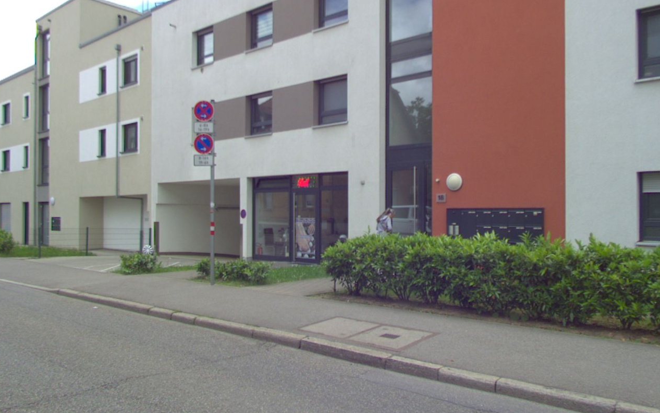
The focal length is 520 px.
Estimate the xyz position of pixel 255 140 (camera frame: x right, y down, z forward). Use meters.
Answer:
(-2.42, -2.08, 16.90)

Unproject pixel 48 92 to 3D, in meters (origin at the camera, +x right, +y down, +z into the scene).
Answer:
(-16.03, -6.29, 29.19)

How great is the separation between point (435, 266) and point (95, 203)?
2272 cm

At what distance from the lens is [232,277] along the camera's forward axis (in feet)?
36.8

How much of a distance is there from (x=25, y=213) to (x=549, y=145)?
29.6 meters

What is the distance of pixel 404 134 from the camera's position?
1484cm

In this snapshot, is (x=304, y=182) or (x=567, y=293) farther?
(x=304, y=182)

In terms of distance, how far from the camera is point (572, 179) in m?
10.7

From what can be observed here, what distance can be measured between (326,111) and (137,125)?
34.1ft

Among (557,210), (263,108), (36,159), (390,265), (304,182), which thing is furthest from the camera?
(36,159)

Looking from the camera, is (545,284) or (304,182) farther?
(304,182)

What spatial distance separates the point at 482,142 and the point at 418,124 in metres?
3.66

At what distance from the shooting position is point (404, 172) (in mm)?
14693

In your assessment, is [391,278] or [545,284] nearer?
[545,284]

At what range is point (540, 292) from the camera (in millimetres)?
6715

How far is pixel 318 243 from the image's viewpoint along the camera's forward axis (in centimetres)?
1549

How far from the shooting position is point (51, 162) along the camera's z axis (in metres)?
27.4

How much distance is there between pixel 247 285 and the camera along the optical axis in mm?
10701

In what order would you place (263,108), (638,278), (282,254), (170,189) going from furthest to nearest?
(170,189), (263,108), (282,254), (638,278)

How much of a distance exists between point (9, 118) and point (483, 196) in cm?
3080

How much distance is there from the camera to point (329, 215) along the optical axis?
2012cm

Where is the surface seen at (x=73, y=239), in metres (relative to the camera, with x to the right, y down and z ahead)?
(-12.78, 1.61, 25.65)

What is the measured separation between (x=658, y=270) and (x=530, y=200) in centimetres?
530
